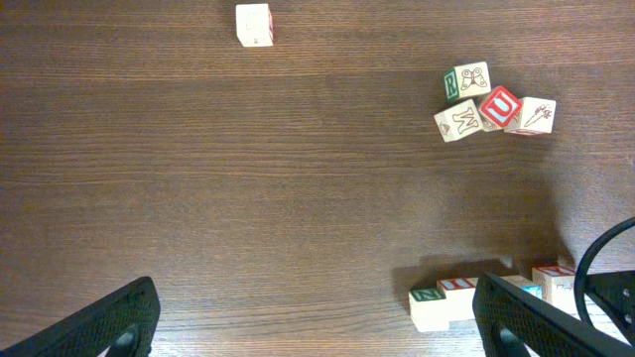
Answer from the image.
wrist image vertical delta from the gripper's centerline to the K-and-pineapple block seen at x=466, y=78 - 0.024 meters up
the pale block seen at x=429, y=307 from fingertips, gripper axes - 0.108 meters right, 0.177 meters down and 0.154 meters forward
end effector to the K-and-pineapple block seen at x=466, y=78 axial - 0.242 meters
gripper approach offset of the cube seen at x=254, y=21 - 0.265 meters
